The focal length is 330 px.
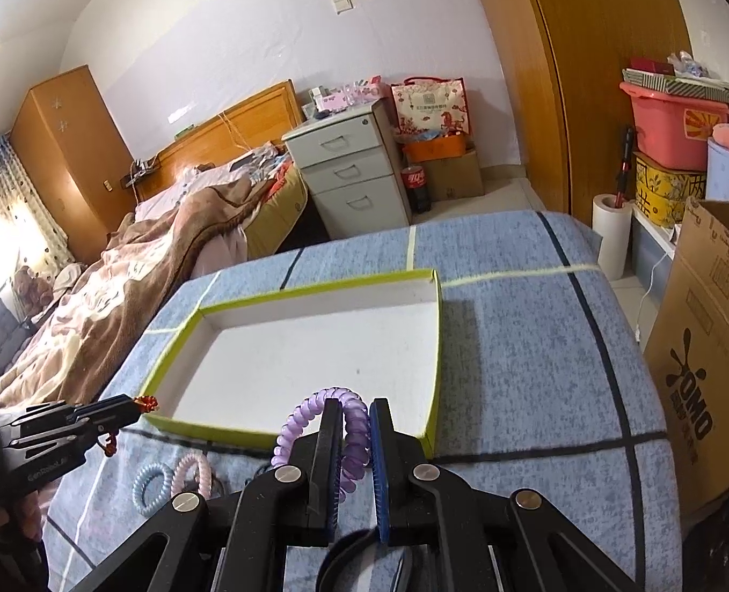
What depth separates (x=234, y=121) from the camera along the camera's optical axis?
159.5cm

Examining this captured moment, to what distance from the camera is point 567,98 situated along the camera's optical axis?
664 millimetres

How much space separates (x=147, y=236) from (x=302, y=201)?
0.801 metres

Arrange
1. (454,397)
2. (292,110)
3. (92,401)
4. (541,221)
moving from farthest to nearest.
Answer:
1. (292,110)
2. (92,401)
3. (541,221)
4. (454,397)

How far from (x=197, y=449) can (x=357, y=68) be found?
1.766 meters

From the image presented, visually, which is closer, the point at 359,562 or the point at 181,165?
the point at 359,562

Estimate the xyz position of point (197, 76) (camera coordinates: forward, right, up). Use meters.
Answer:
(1.525, -1.006, 1.398)

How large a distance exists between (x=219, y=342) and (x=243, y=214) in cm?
85.6

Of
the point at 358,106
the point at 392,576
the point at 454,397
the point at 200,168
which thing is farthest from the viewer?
the point at 200,168

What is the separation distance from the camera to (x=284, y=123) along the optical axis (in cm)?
155.0

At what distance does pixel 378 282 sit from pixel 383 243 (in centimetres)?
10.8

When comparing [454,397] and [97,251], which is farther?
[97,251]

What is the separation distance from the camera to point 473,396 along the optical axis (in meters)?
0.204

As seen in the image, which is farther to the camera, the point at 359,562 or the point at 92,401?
the point at 92,401

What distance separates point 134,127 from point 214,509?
2.730 metres

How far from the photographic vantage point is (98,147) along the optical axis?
5.365 feet

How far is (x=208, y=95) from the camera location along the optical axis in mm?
1595

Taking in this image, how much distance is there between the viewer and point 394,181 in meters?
1.334

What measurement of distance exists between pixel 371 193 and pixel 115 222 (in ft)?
6.033

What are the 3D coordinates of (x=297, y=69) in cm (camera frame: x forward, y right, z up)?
(145.7, -34.2, 123.6)

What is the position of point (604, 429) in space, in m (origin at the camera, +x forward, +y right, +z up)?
(0.149, 0.147, -0.076)

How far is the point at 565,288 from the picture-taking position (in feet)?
0.807

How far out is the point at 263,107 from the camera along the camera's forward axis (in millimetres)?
1518
